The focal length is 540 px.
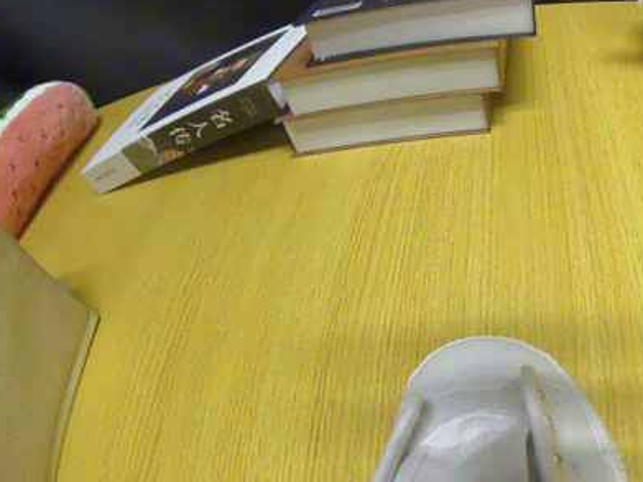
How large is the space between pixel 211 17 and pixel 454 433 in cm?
80.9

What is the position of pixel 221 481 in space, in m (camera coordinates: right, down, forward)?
(-0.067, 0.139, 0.265)

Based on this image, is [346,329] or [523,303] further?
[346,329]

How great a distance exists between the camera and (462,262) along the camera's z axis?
0.977 feet

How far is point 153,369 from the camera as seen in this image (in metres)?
0.35

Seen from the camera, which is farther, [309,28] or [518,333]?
[309,28]

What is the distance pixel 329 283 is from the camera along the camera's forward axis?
0.33 m

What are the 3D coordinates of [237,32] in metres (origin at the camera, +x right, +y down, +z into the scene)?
(-0.166, -0.363, 0.790)

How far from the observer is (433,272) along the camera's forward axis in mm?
301

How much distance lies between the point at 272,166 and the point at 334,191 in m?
0.09

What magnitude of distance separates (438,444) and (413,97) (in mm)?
298

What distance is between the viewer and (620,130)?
33.2 centimetres

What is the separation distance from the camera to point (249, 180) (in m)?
0.46

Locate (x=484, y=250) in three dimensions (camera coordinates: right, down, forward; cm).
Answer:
(9.2, 0.6, 29.8)

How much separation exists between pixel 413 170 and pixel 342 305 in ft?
0.43

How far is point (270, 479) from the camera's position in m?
0.25

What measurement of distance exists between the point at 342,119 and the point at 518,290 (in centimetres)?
22.3

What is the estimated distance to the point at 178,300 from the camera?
38.7 centimetres

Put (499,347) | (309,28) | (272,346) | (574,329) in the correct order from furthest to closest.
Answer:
1. (309,28)
2. (272,346)
3. (574,329)
4. (499,347)

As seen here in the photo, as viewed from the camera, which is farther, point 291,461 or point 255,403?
point 255,403

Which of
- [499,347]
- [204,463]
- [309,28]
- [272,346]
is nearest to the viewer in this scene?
[499,347]

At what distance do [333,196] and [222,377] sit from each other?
16.4cm

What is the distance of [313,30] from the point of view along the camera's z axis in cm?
37.6
